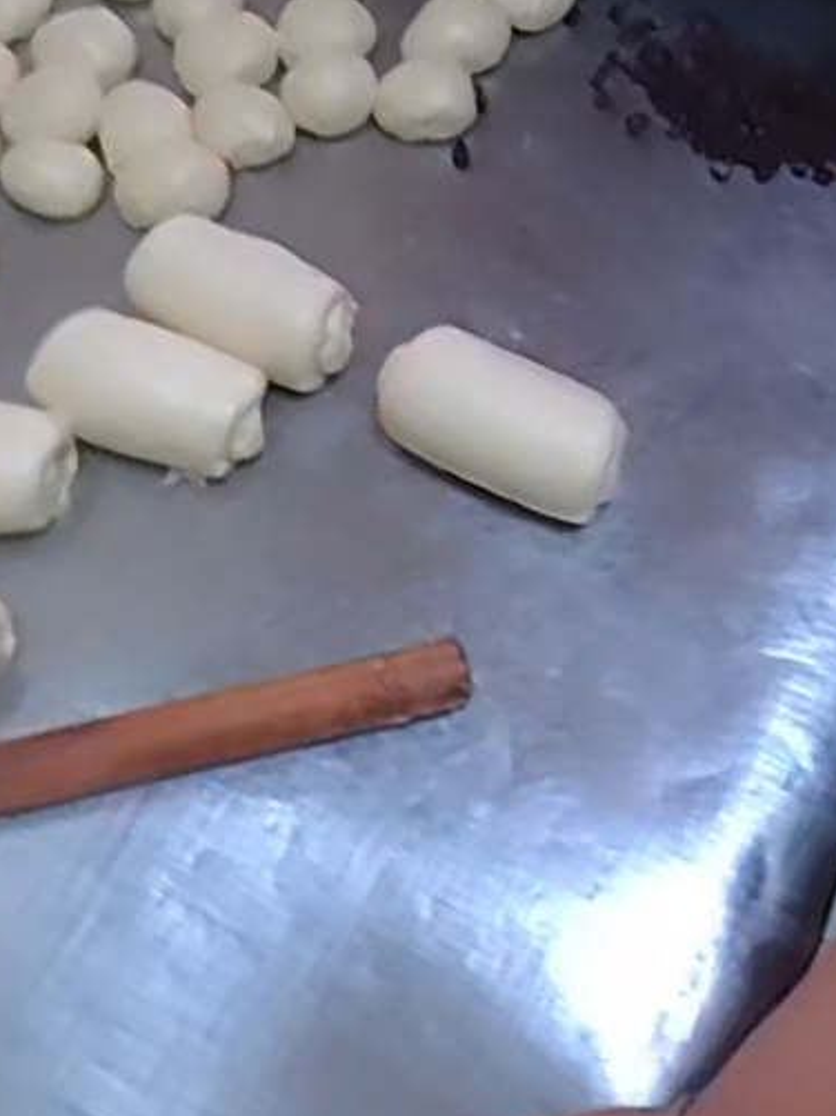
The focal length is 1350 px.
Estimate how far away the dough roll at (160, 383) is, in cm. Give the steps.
Edge pixels: (31, 357), (265, 434)
True size ≈ 10.7 cm
Apparent size = sqrt((265 - 31)^2 + (434 - 357)^2) = 246 px
Distance = focal length * true size / apparent size = 1350 * 10.7 / 246 = 58.7 cm
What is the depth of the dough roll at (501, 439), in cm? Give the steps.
Edge pixels: (380, 369), (619, 477)
True size ≈ 11.1 cm
Apparent size = sqrt((619 - 380)^2 + (477 - 369)^2) = 262 px
Distance = focal length * true size / apparent size = 1350 * 11.1 / 262 = 57.2 cm
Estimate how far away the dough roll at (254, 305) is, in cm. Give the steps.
Edge pixels: (137, 243), (352, 354)
True size ≈ 11.0 cm
Apparent size = sqrt((352 - 137)^2 + (354 - 243)^2) = 242 px
Distance = focal length * true size / apparent size = 1350 * 11.0 / 242 = 61.4 cm
